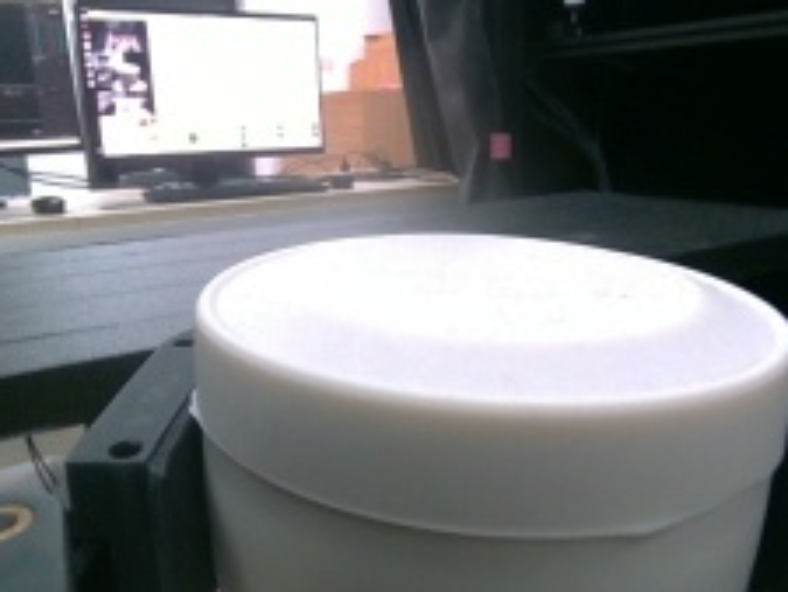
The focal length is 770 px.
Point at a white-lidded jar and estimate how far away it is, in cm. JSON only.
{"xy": [495, 404], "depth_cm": 5.7}
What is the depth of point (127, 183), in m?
1.939
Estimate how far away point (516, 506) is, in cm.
5.7
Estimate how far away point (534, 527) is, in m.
0.058
